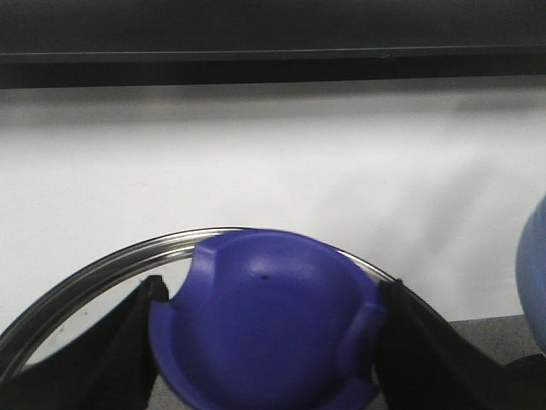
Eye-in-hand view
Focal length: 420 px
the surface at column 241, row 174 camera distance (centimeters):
39.0
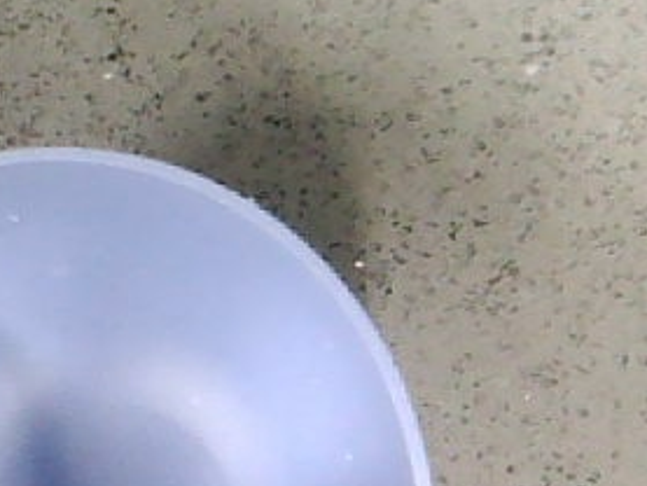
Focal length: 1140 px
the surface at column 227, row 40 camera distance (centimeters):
31.1
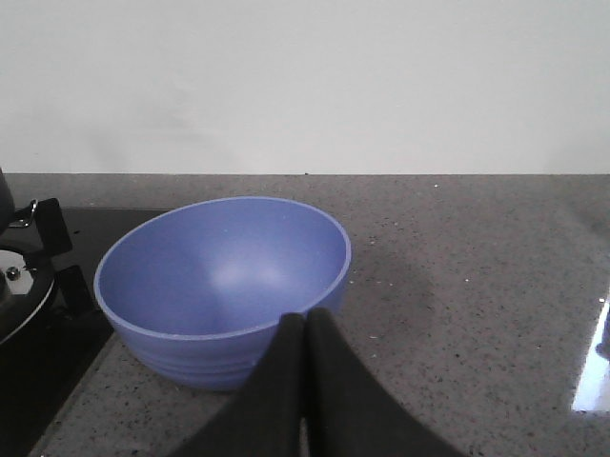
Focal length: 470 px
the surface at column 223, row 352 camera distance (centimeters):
21.9
